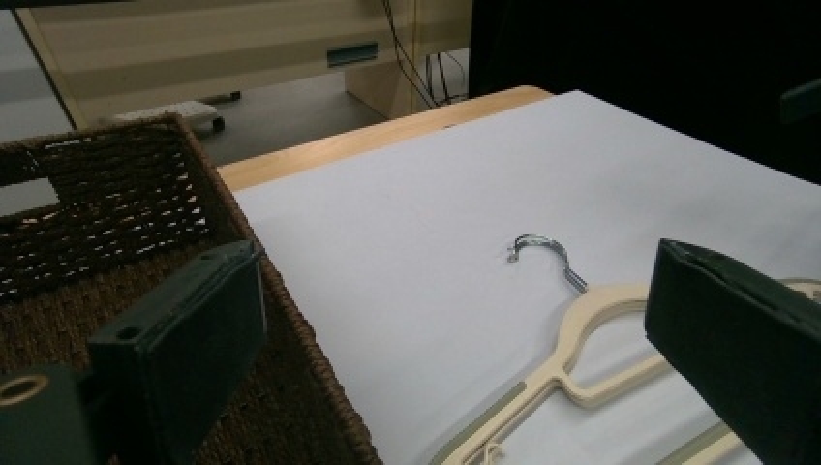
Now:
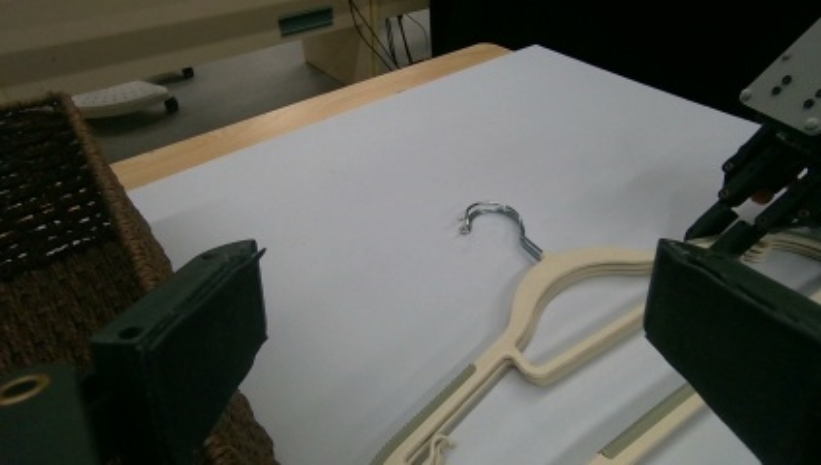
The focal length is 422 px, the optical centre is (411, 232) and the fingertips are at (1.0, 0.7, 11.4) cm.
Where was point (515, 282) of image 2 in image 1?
[561, 310]
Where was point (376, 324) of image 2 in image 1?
[431, 339]
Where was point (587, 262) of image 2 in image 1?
[630, 297]
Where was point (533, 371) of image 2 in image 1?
[579, 393]
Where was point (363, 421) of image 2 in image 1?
[421, 424]
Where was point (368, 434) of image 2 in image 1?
[426, 437]
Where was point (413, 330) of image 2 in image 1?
[466, 346]
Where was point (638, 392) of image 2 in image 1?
[679, 423]
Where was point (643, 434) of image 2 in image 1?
[685, 462]
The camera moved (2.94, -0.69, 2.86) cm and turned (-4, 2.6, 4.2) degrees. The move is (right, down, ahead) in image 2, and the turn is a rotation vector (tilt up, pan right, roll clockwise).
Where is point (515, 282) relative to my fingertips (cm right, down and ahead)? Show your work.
Match in image 1: (561, 310)
Lens distortion: small
Corrected for the turn = (561, 310) rotated by (4, -2.6, -4.2) degrees = (543, 269)
Disparity in x = 543 - 515 = 28 px
Pixels from centre = 543 - 411 = 132 px
Depth = (focal length × move right - pixels from centre × move ahead) / disparity = (422 × 2.94 - 132 × 2.86) / 28 = (1240.68 - 377.52) / 28 = 863.16 / 28 = 30.8 cm
Right of the camera = (x - centre x) × depth / focal length = (515 - 411) × 30.8 / 422 = 7.6 cm
Down from the camera = (y - centre y) × depth / focal length = (282 - 232) × 30.8 / 422 = 3.6 cm
Offset = (right, down, depth) - fingertips = (7.6, 3.6, 30.8) - (1.0, 0.7, 11.4) = (6.6, 2.9, 19.4) cm
Is that point where the fingertips would close? no
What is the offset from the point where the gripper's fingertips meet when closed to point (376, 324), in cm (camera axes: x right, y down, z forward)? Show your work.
Match in image 1: (431, 339)
Lens distortion: small
Corrected for the turn = (431, 339) rotated by (4, -2.6, -4.2) degrees = (418, 307)
Disparity in x = 418 - 376 = 42 px
Pixels from centre = 418 - 411 = 7 px
Depth = (focal length × move right - pixels from centre × move ahead) / disparity = (422 × 2.94 - 7 × 2.86) / 42 = (1240.68 - 20.02) / 42 = 1220.66 / 42 = 29.1 cm
Right of the camera = (x - centre x) × depth / focal length = (376 - 411) × 29.1 / 422 = -2.4 cm
Down from the camera = (y - centre y) × depth / focal length = (324 - 232) × 29.1 / 422 = 6.3 cm
Offset = (right, down, depth) - fingertips = (-2.4, 6.3, 29.1) - (1.0, 0.7, 11.4) = (-3.4, 5.6, 17.7) cm
Is that point where the fingertips would close? no
